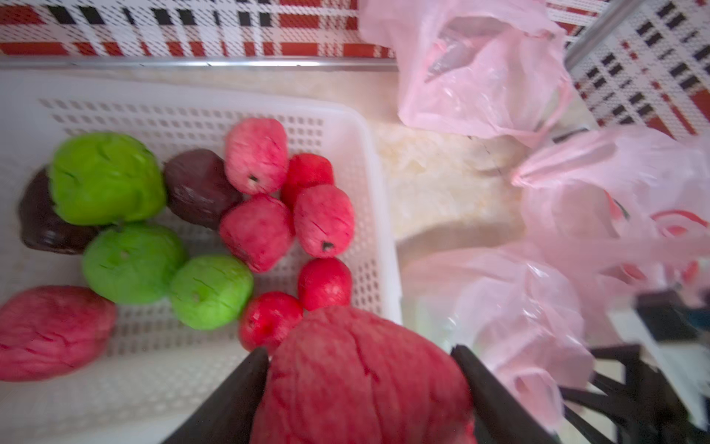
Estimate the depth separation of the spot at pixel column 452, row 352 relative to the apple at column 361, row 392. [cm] 2.3
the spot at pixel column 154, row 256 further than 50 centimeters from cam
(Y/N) N
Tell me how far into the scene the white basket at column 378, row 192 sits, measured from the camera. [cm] 25.3
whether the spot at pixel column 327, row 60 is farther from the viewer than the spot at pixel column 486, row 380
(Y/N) Y
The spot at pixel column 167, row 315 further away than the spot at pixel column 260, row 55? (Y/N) N
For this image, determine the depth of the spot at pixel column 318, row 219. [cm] 23.7
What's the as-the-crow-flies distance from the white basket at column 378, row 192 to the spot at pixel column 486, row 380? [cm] 19.4
